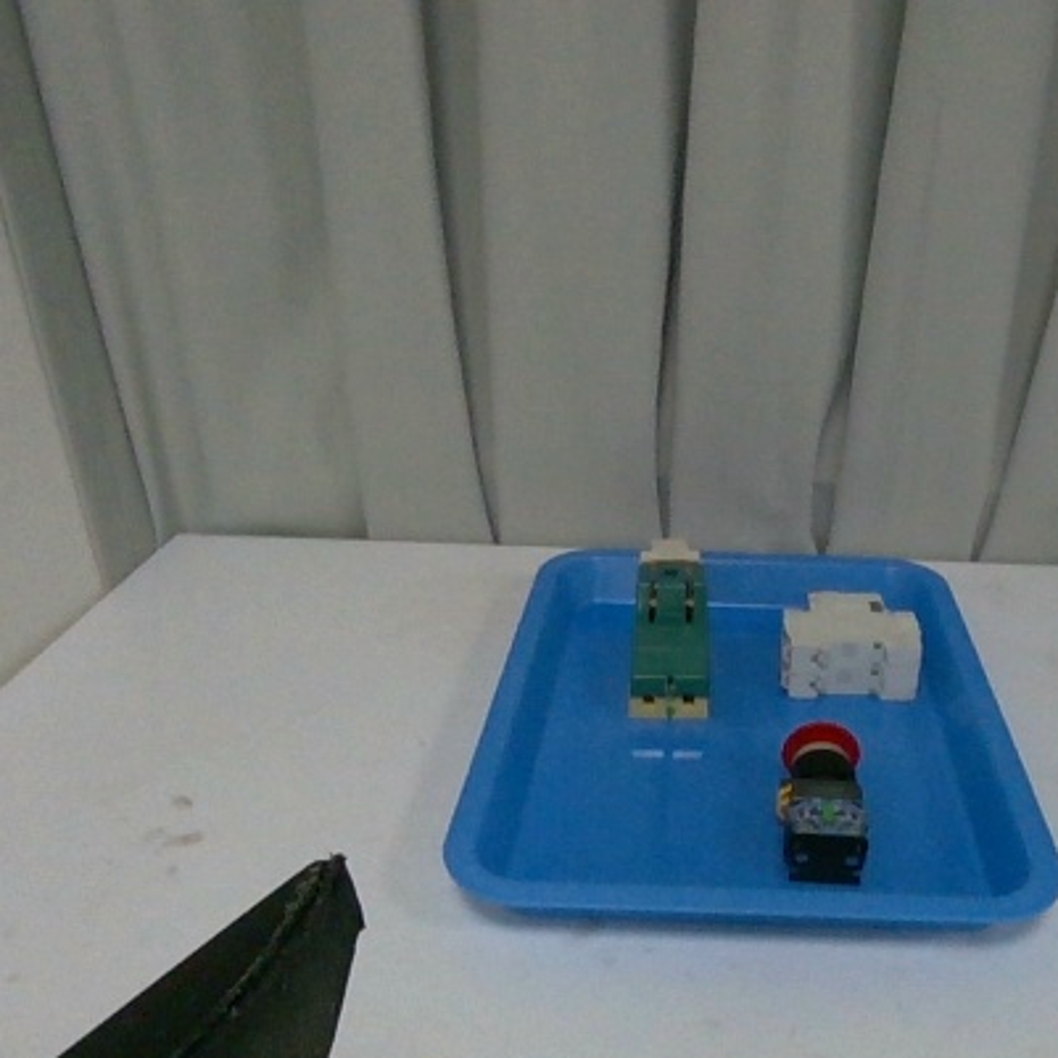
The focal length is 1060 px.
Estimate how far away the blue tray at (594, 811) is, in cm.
51.6
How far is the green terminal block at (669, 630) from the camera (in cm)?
60.2
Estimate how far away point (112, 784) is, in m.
0.527
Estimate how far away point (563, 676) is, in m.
0.612
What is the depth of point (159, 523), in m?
0.761
